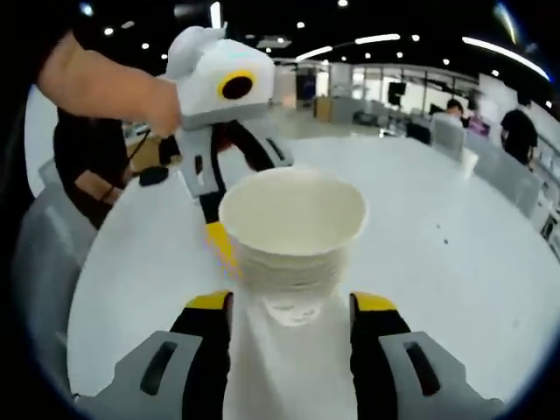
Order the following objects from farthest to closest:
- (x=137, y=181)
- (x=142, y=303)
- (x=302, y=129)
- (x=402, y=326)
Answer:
(x=302, y=129) → (x=137, y=181) → (x=142, y=303) → (x=402, y=326)

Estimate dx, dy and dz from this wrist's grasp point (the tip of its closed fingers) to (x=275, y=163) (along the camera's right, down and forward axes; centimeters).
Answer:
(-2.4, -9.8, 3.0)

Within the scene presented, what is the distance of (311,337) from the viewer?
0.133 m

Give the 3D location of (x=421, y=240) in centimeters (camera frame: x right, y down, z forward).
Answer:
(19.2, 4.0, 21.9)

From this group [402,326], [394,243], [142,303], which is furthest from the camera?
[394,243]

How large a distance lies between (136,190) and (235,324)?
442 mm

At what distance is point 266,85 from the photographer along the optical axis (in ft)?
0.387

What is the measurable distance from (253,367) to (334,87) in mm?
5937

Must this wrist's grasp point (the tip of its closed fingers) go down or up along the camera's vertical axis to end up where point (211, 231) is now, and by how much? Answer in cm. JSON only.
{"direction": "up", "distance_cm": 4.0}

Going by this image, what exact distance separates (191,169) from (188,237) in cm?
13.4

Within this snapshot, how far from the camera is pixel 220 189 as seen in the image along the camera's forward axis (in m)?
0.142

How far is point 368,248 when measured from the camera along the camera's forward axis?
0.701ft

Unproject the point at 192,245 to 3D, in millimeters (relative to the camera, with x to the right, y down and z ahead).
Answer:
(-129, 43, 220)

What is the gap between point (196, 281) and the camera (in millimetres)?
177

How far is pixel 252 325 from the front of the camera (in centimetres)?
14.2

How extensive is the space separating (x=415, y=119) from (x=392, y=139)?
444.4 centimetres

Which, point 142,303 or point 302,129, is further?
point 302,129

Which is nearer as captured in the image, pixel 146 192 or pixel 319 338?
pixel 319 338

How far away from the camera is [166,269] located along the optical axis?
0.186 meters

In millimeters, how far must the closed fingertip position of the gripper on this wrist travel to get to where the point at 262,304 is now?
58

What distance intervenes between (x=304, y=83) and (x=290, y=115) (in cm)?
116.2

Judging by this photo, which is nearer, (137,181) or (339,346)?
(339,346)

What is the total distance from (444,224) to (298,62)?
20.499 ft

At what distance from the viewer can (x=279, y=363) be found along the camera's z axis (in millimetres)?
114

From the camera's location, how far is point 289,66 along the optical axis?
452.6 cm

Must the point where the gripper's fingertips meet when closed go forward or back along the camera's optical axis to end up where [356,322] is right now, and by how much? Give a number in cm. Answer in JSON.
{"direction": "back", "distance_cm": 5.3}

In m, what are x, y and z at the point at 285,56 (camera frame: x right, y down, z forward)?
(-0.119, -5.091, 4.465)
